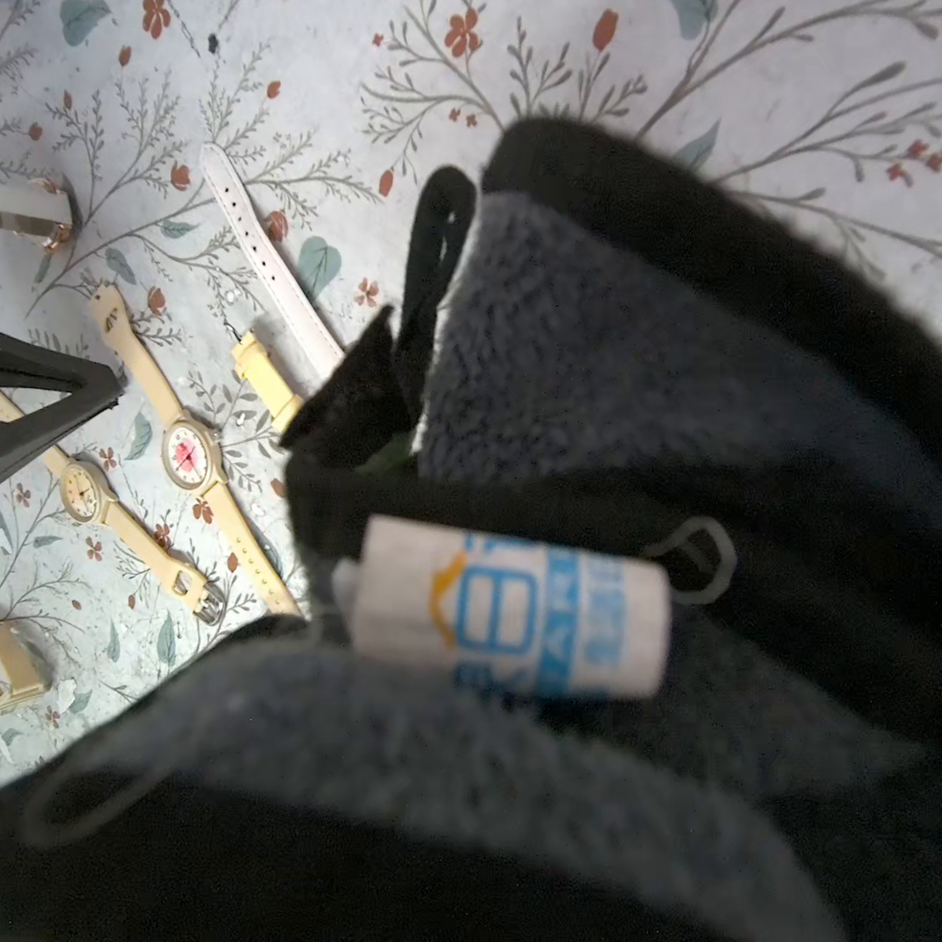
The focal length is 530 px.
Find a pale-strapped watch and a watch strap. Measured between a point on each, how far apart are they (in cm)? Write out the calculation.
Pale-strapped watch: at (192, 449), depth ≈ 25.7 cm
Watch strap: at (108, 305), depth ≈ 26.2 cm
Offset in the image plane ≈ 8.0 cm
Depth offset = 26.2 − 25.7 = 0.5 cm
Distance = √(offset in the image plane² + depth offset²) = √(8.0² + 0.5²) = 8.0 cm
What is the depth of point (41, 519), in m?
0.31
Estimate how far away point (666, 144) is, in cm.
16.2
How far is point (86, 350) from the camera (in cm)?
27.3
